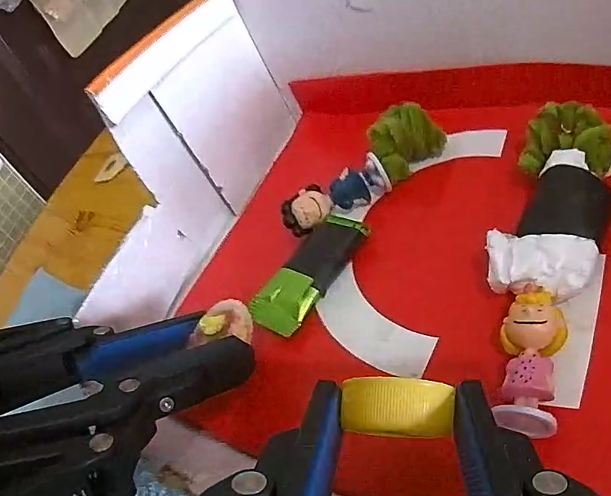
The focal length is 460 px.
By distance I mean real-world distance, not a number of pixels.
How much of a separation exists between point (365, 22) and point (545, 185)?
13.1 cm

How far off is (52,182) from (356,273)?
46.60 inches

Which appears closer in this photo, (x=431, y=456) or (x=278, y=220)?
(x=431, y=456)

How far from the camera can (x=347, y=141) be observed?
0.850 feet

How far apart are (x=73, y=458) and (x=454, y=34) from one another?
23.0 cm

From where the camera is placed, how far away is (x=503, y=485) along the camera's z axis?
0.225 feet

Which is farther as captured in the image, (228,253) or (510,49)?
(228,253)

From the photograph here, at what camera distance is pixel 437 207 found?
0.199 metres

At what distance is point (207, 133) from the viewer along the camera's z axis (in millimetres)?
245

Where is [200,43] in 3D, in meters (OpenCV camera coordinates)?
(-0.061, -0.110, 0.231)

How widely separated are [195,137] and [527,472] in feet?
0.722

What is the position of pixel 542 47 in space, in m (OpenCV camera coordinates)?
(0.106, -0.097, 0.182)

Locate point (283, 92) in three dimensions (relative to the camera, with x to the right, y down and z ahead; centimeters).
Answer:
(-1.7, -9.9, 28.6)

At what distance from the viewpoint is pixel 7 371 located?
14.5 centimetres

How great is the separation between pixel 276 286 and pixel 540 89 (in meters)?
0.158

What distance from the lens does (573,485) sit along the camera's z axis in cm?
6.4

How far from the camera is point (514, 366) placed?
0.410ft

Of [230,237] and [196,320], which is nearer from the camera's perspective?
[196,320]

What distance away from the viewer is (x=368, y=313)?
0.179 meters

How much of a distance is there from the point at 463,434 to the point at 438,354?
6.4 cm

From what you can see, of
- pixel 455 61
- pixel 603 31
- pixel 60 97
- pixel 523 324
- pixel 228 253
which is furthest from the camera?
pixel 60 97

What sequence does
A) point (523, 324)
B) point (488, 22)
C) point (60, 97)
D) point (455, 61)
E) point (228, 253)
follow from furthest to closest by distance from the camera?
point (60, 97)
point (228, 253)
point (455, 61)
point (488, 22)
point (523, 324)

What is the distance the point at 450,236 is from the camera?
0.610ft
